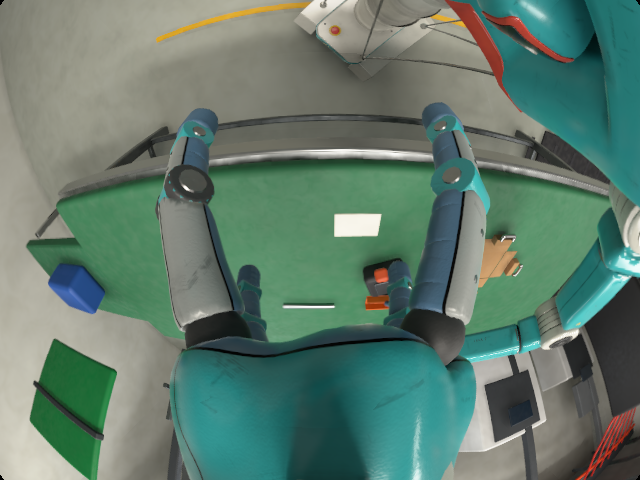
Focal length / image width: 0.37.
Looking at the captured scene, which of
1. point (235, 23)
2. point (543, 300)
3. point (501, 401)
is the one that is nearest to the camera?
point (235, 23)

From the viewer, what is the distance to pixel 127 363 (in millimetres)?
2516

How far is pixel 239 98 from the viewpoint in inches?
42.17

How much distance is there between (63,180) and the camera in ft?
4.20

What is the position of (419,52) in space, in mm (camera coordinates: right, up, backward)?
(502, 946, -871)

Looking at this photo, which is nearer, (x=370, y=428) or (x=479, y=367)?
(x=370, y=428)

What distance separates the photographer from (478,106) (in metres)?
1.03

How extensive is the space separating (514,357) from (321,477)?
4.28m

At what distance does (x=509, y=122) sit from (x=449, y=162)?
1.69 meters

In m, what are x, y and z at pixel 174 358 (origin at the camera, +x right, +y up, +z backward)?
(-2.957, -2.409, -3.820)

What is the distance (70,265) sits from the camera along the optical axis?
805mm

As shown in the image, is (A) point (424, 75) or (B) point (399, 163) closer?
(B) point (399, 163)

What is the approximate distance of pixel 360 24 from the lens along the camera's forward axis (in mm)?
636

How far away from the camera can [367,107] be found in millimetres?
1113

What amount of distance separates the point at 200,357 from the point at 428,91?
141.0 cm

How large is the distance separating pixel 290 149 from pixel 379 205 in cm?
23.6

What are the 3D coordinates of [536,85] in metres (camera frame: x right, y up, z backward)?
(0.234, 0.167, -0.142)

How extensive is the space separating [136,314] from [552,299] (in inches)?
73.48

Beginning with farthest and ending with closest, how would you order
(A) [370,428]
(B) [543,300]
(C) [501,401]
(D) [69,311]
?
(C) [501,401]
(D) [69,311]
(B) [543,300]
(A) [370,428]

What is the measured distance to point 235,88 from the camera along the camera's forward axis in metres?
1.03

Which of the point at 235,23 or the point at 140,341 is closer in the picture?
the point at 235,23

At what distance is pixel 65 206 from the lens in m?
0.51

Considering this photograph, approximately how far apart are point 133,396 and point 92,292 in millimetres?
3231
